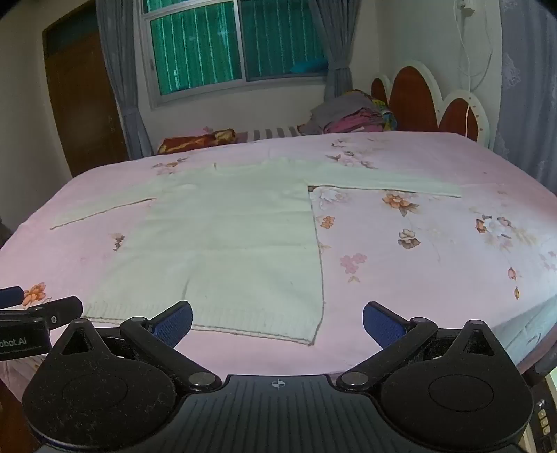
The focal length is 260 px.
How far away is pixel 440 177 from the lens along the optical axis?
22.75 inches

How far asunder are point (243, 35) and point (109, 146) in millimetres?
1610

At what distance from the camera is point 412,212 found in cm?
45.8

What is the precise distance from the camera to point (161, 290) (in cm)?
34.3

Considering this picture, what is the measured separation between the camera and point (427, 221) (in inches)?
16.93

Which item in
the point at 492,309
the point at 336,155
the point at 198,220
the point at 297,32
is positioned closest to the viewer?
the point at 492,309

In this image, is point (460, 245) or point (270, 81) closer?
point (460, 245)

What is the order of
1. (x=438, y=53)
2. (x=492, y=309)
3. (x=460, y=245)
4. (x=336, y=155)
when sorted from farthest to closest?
1. (x=438, y=53)
2. (x=336, y=155)
3. (x=460, y=245)
4. (x=492, y=309)

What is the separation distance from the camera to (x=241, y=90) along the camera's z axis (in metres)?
1.972

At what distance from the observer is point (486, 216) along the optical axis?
42.4 centimetres

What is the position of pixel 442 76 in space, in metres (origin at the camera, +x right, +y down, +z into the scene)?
(0.956, -0.965, 1.069)

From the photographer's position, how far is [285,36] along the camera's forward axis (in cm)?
173.7

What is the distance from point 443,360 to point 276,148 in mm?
826

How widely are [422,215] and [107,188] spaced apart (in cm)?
88.7

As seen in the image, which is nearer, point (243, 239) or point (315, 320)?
point (315, 320)

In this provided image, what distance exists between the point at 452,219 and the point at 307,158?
439 mm

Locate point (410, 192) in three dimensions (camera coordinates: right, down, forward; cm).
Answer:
(29.5, -11.0, 52.4)

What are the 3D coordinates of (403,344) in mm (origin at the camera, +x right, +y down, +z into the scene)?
(38, 32, 69)

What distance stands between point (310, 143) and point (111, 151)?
2191mm

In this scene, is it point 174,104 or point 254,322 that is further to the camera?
point 174,104

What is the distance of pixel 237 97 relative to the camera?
200.1cm

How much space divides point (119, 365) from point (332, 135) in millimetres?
978

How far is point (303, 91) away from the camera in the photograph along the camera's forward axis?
2009 millimetres
